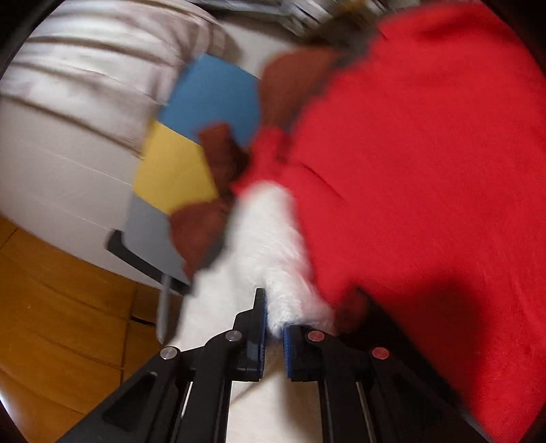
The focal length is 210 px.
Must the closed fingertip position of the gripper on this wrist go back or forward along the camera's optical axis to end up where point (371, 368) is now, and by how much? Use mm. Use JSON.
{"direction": "back", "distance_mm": 67}

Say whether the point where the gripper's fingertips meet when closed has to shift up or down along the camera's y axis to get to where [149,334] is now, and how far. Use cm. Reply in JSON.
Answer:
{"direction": "down", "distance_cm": 62.5}

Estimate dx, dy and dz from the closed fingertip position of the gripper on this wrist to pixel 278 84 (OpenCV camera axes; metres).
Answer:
(0.012, -0.377, 0.242)

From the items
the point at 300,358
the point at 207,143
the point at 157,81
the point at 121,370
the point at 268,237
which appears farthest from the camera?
the point at 121,370

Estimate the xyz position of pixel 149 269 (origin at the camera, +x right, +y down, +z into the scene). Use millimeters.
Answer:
(-822, 204, 1220)

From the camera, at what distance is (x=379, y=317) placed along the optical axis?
4.12 inches

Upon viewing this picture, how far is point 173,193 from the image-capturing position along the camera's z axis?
88.1 cm

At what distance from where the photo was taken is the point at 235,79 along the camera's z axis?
0.654 metres

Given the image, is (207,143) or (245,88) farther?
(245,88)

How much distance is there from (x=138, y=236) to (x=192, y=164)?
21.55 inches

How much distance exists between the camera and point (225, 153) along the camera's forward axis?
0.353m

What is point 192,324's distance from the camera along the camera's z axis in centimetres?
28.4

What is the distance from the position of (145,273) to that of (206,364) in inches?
57.54

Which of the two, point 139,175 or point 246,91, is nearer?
point 246,91

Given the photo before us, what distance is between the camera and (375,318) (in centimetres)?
10.7

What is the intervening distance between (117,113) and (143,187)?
0.428 m

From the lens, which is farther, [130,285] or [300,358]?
[130,285]

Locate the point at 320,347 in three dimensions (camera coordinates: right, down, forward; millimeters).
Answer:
(19, 44, 74)

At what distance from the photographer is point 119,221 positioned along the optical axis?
3.744 ft

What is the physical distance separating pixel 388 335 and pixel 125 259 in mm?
1509

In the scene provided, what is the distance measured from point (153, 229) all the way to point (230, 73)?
84.1 cm

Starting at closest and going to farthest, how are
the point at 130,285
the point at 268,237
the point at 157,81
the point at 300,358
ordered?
the point at 300,358 → the point at 268,237 → the point at 157,81 → the point at 130,285

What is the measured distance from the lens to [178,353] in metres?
0.068

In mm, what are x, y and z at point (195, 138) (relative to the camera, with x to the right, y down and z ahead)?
(-324, -422, 766)

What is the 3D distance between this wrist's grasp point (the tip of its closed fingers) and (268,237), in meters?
0.049

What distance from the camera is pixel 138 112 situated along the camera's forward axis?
0.701m

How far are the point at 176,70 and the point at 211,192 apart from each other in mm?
613
